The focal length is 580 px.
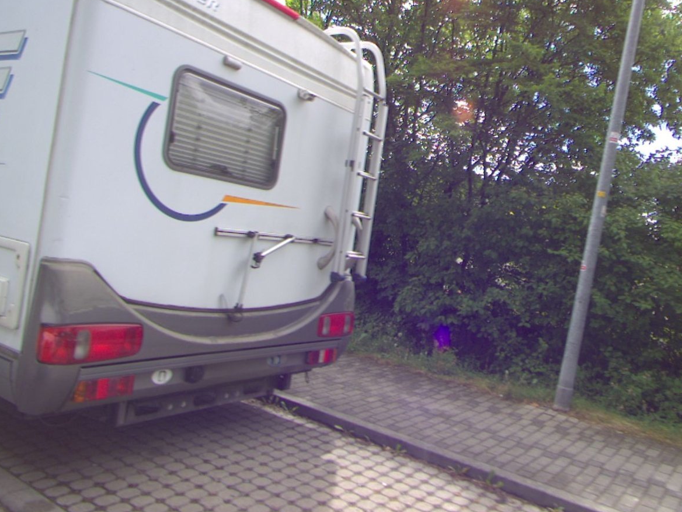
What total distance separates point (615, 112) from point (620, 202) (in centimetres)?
262

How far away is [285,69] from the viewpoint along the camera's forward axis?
365 cm

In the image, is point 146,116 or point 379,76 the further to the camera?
point 379,76

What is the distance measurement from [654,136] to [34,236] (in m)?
10.2

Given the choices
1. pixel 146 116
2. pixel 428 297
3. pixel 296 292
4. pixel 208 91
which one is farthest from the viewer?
pixel 428 297

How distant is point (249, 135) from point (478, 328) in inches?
233

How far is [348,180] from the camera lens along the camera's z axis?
13.2ft

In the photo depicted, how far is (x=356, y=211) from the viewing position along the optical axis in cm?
440

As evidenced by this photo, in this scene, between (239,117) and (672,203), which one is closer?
(239,117)

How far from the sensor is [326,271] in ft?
13.8

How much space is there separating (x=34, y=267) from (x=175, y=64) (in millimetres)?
1142

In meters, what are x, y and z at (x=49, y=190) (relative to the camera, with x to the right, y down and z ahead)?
(-1.27, -0.28, 2.78)

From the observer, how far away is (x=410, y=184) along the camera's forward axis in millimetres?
9311

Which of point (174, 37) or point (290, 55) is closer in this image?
point (174, 37)

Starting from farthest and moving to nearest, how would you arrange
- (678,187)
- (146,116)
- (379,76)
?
1. (678,187)
2. (379,76)
3. (146,116)

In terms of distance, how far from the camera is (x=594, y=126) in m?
7.54

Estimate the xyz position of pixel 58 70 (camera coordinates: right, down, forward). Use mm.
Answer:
(-1256, -810, 2810)

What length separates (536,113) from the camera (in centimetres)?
706

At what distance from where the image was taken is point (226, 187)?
11.2ft

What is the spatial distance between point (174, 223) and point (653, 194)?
590cm

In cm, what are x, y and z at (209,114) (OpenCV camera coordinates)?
(-72, -77, 336)

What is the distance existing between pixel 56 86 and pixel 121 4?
1.51 ft

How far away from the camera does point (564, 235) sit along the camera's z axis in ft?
21.7
